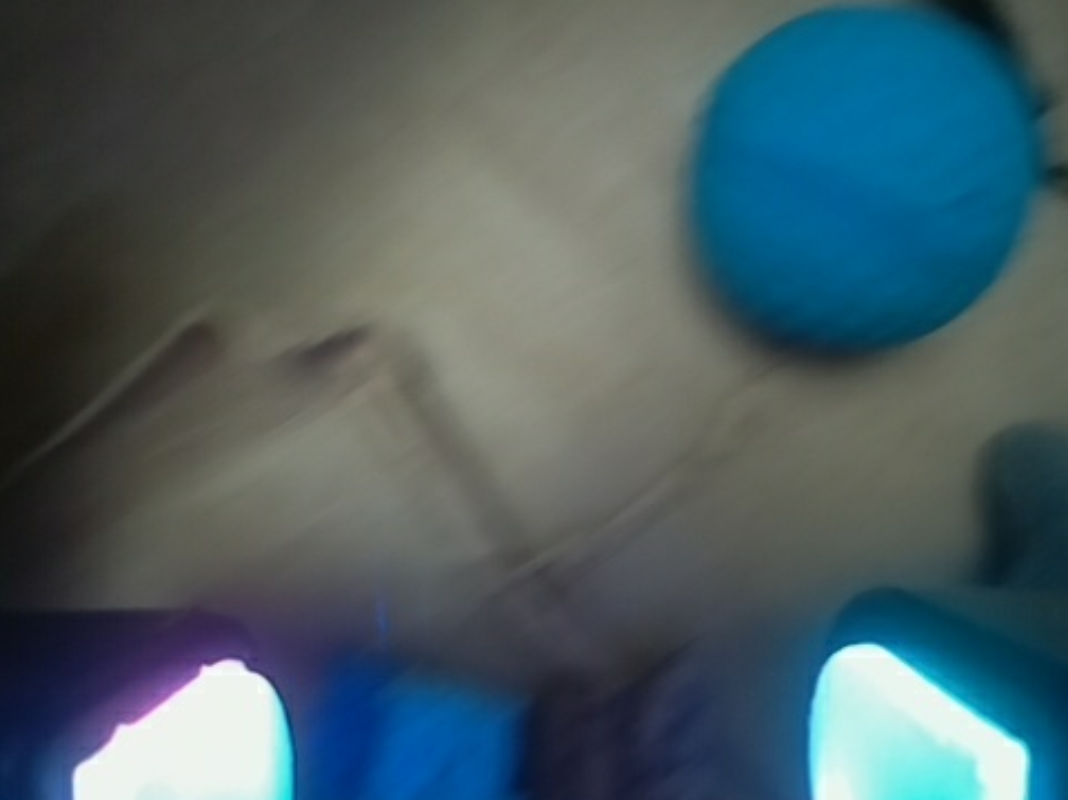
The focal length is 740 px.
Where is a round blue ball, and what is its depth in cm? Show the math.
Location: (867, 167)
Edge pixels: (867, 7), (867, 350)
Size in pixels = 350 − 7 = 343 px
Physical size ≈ 4.0 cm
Distance = focal length × physical size ÷ size in pixels = 740 × 4.0 ÷ 343 = 8.6 cm
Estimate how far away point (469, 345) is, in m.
0.109
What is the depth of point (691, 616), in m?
0.106
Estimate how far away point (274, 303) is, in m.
0.107
